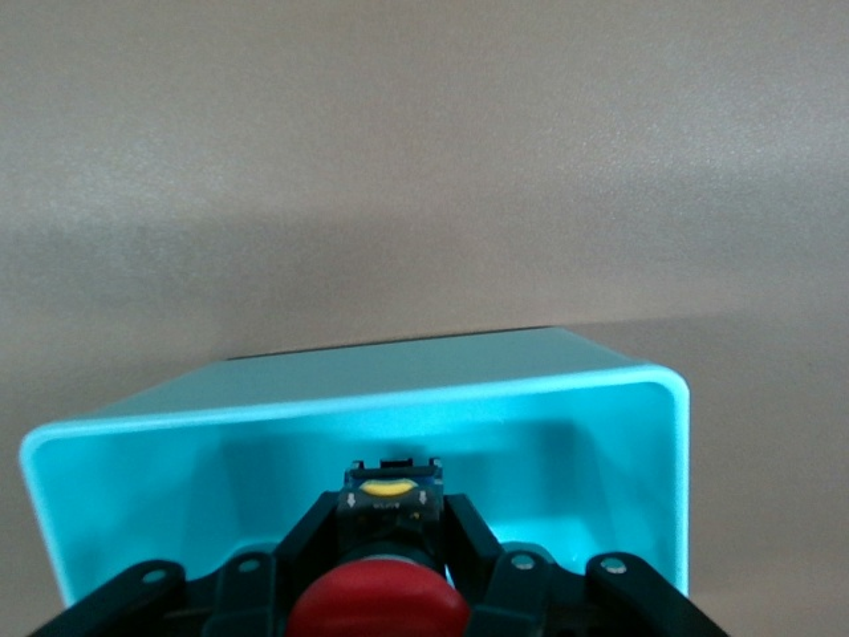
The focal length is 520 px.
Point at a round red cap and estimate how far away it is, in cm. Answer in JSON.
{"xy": [378, 604], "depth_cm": 10.0}
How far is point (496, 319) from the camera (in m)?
0.174
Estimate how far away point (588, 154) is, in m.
0.162
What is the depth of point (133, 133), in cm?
16.2
